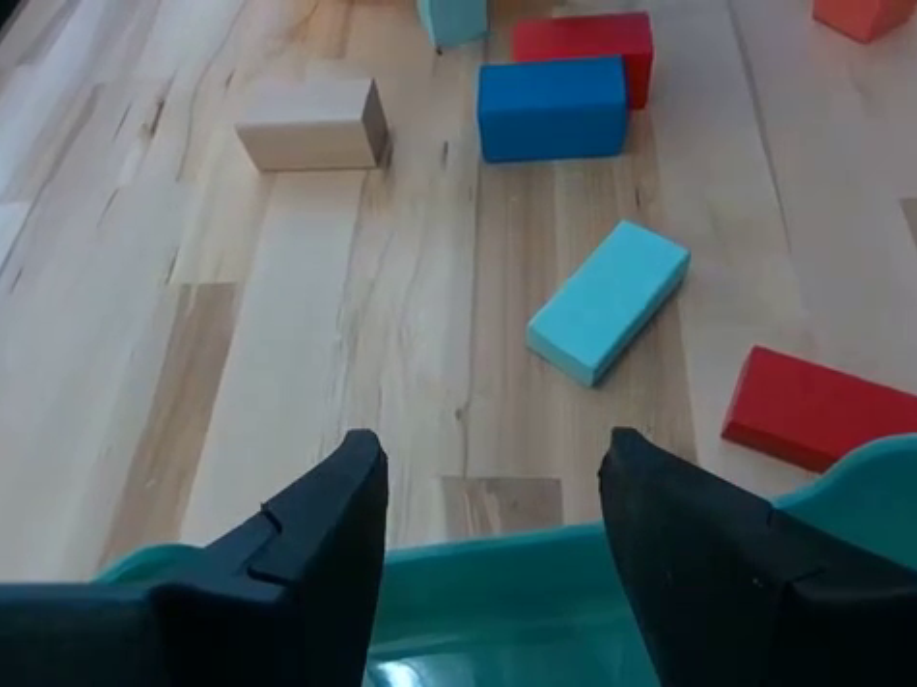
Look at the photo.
To line up with the gripper, the pale wooden block near <311, 126> must be moved to the right in this image.
Best lateral move for the gripper to clear the blue block near <555, 107>: left.
Direction to move the gripper sideways, away from the teal bar near <607, 300>: left.
In camera directions, the pale wooden block near <311, 126> must be moved to the red bar near <833, 410> by 6.9 in to the right, 4.6 in down and 3.3 in back.
